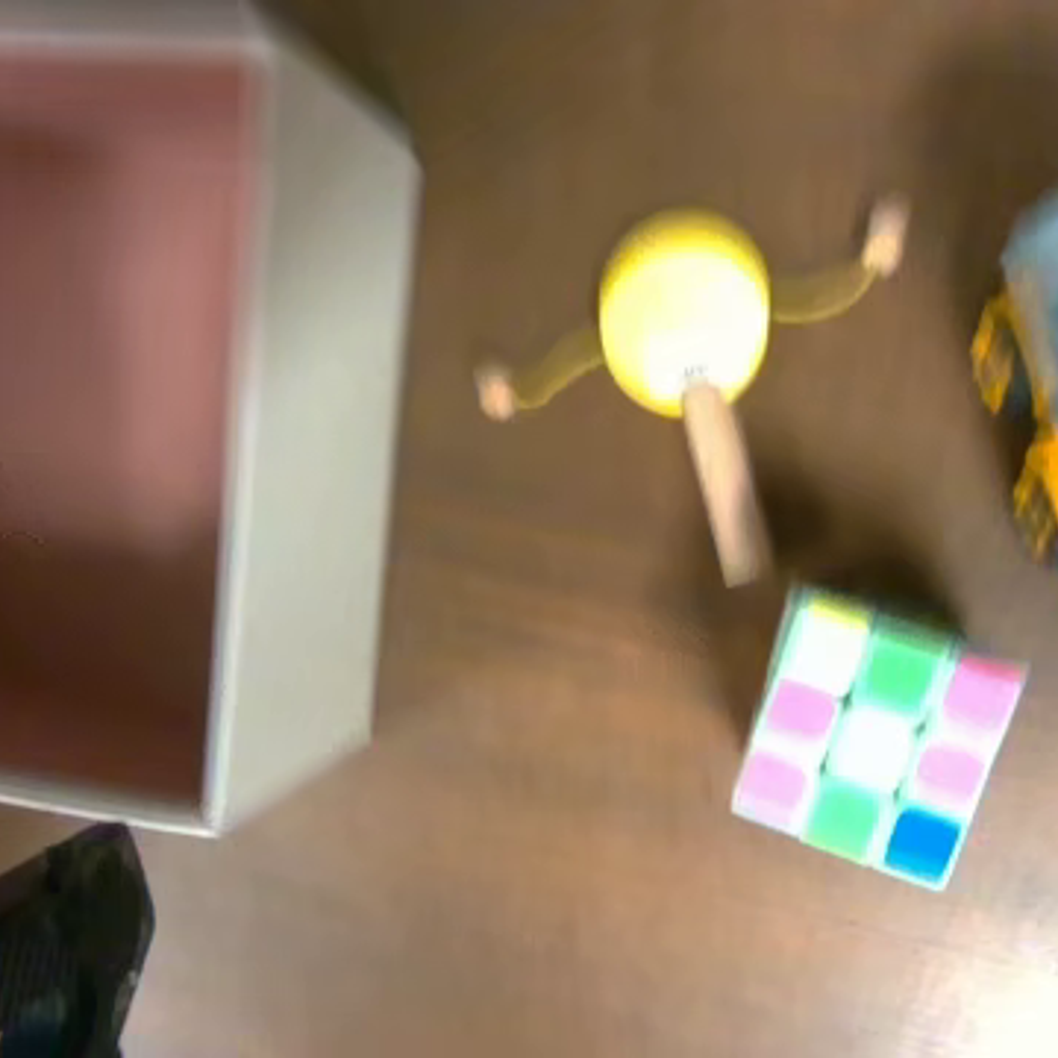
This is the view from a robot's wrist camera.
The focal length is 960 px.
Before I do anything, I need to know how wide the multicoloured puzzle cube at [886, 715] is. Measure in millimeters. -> 57 millimeters
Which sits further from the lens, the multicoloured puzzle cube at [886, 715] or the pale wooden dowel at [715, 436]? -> The pale wooden dowel
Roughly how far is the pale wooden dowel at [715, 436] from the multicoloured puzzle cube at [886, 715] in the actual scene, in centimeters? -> 9.4 centimeters
